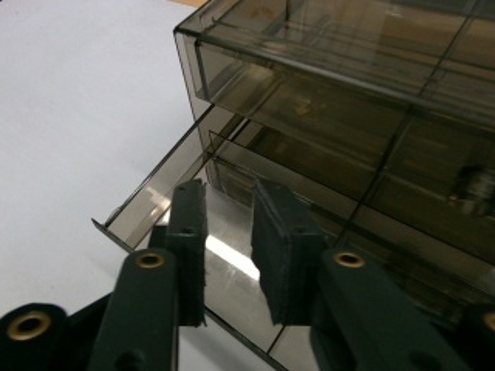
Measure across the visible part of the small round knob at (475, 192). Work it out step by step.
Physical size ≈ 1.3 cm
Edge pixels: (466, 214), (487, 167)
Apparent size = sqrt((487 - 466)^2 + (214 - 167)^2) = 51 px
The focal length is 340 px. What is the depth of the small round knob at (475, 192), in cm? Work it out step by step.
Distance = focal length * physical size / apparent size = 340 * 1.3 / 51 = 8.7 cm
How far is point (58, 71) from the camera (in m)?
0.309
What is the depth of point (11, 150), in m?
0.258
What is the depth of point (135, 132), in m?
0.247
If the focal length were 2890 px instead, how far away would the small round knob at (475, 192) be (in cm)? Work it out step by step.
Distance = focal length * physical size / apparent size = 2890 * 1.3 / 51 = 73.7 cm
